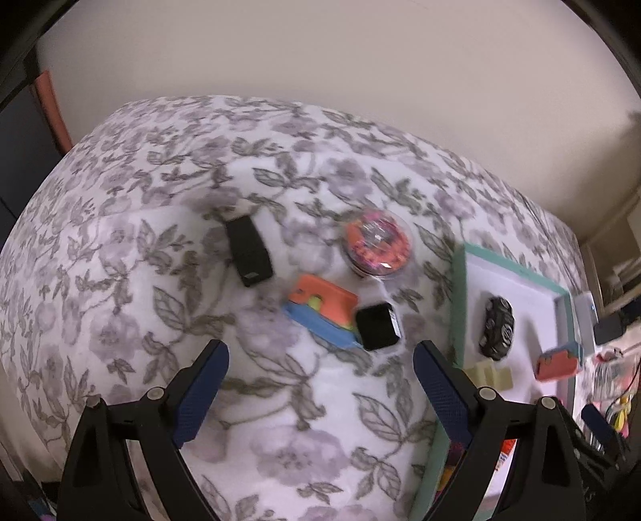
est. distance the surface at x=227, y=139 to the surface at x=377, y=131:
24.6 cm
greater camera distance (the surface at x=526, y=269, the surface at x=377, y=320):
the surface at x=526, y=269
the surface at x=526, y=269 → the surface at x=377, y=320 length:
23.1 cm
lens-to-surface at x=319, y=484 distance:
15.0 cm
